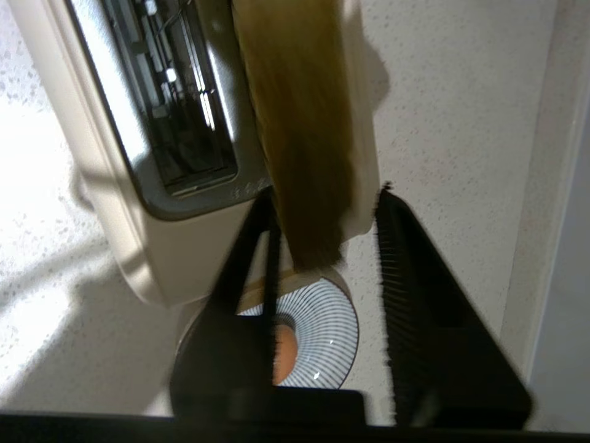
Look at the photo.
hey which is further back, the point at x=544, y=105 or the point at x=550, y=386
the point at x=550, y=386
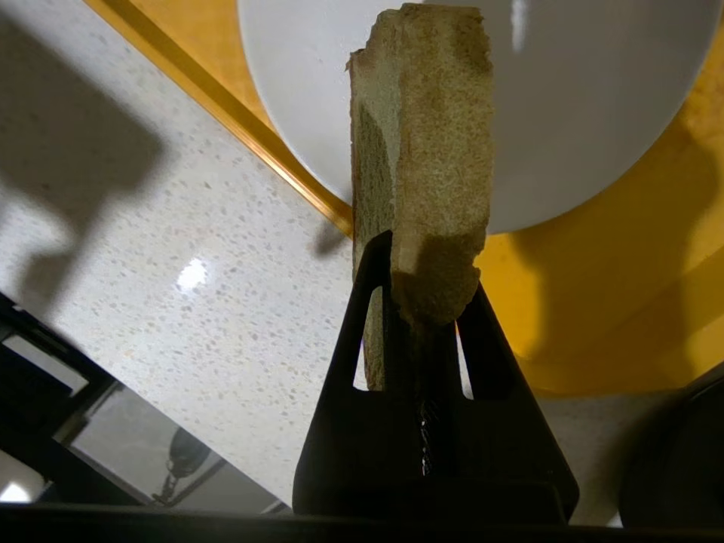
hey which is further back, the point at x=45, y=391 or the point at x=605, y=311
the point at x=45, y=391
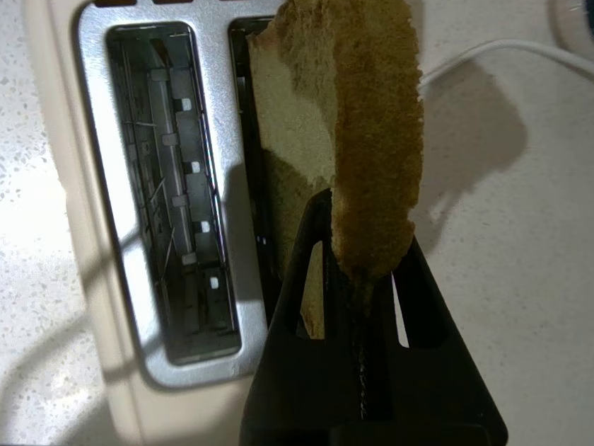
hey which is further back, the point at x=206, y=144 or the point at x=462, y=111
the point at x=462, y=111
